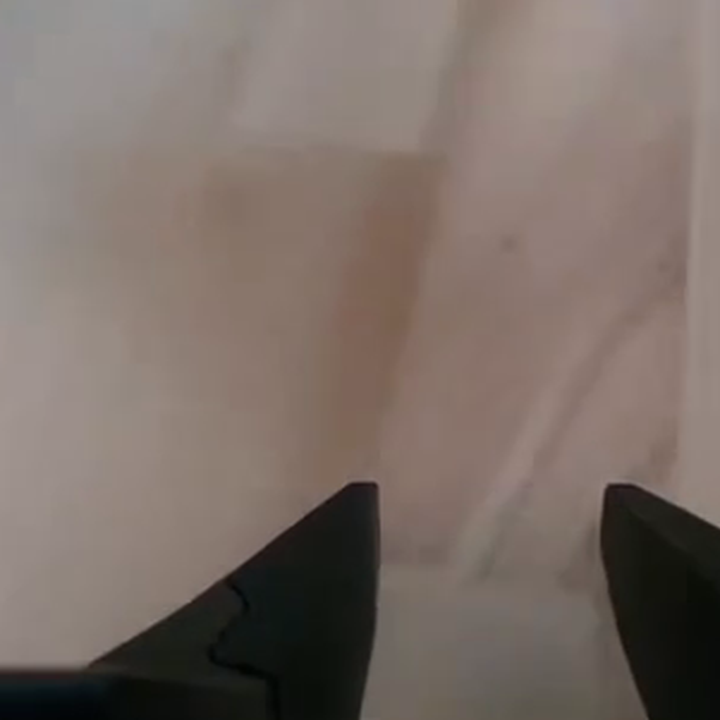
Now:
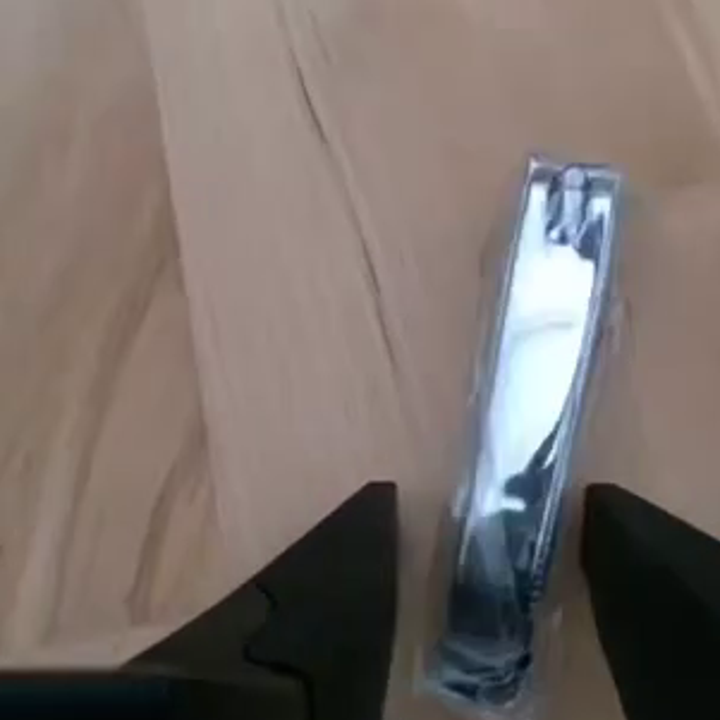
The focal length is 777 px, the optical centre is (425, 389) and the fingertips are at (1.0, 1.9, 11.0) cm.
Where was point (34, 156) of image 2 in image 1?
[572, 167]
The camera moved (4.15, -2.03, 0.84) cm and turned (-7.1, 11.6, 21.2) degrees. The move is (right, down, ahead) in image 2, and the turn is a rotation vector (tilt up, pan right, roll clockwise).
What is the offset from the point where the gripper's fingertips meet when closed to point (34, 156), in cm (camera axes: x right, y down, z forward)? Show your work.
Match in image 1: (572, 167)
Lens distortion: small
Corrected for the turn = (572, 167) rotated by (7.1, -11.6, -21.2) degrees = (308, 51)
Disparity in x = 308 − 34 = 274 px
Pixels from centre = 308 − 425 = -117 px
Depth = (focal length × move right − pixels from centre × move ahead) ÷ disparity = (777 × 4.15 − (-117) × 0.84) ÷ 274 = (3224.55 − (-98.28)) ÷ 274 = 3322.83 ÷ 274 = 12.1 cm
Right of the camera = (x − centre x) × depth ÷ focal length = (34 − 425) × 12.1 ÷ 777 = -6.1 cm
Down from the camera = (y − centre y) × depth ÷ focal length = (156 − 389) × 12.1 ÷ 777 = -3.6 cm
From the fingertips = (right, down, depth) − fingertips = (-6.1, -3.6, 12.1) − (1.0, 1.9, 11.0) = (-7.1, -5.5, 1.1) cm
If I closed now, would that point be between the fingertips? no
